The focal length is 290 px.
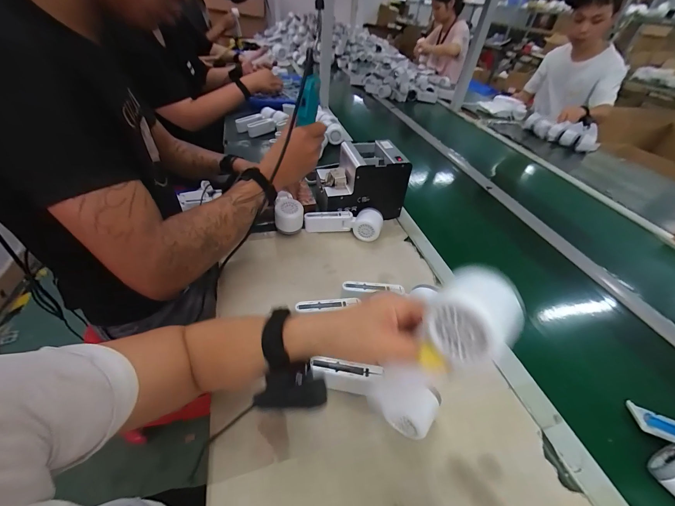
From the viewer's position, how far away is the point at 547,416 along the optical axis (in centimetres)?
38.6

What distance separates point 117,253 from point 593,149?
149.3 centimetres

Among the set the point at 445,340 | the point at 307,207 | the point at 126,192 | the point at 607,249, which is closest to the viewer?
the point at 445,340

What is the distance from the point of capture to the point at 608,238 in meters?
0.83

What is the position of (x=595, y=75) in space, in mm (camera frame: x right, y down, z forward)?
(1134, -779, 1261)

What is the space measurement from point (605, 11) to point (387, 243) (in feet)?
4.59

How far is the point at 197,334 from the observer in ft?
1.05

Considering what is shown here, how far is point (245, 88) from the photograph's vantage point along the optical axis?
3.469 ft

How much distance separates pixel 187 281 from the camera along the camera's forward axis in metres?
0.42

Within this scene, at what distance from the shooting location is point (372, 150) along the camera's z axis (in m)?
0.67

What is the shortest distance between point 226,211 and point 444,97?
4.556ft

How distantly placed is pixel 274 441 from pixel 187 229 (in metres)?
0.29

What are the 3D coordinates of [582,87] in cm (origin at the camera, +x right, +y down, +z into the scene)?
(111.8, -75.7, 131.0)

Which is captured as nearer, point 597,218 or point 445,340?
point 445,340

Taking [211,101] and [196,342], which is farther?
[211,101]

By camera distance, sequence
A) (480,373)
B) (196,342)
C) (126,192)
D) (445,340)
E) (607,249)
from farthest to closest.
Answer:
(607,249)
(480,373)
(126,192)
(196,342)
(445,340)

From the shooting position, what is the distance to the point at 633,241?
30.84 inches

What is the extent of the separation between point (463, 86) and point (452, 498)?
146.5 centimetres

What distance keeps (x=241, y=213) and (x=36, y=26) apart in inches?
12.33

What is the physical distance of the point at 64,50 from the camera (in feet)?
1.17

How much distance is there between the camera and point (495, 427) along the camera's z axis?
370 millimetres

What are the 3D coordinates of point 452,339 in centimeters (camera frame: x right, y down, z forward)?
(8.5, 6.4, 21.2)

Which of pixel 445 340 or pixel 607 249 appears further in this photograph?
pixel 607 249
